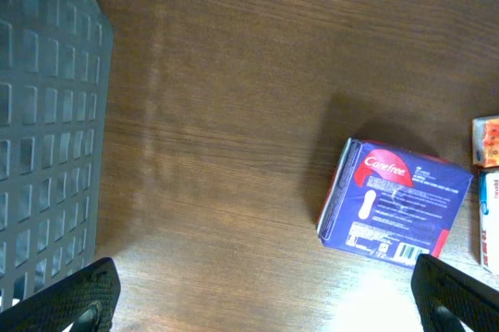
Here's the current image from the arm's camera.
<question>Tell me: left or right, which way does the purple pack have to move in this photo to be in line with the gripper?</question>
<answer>left</answer>
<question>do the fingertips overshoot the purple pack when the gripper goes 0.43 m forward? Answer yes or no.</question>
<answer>yes</answer>
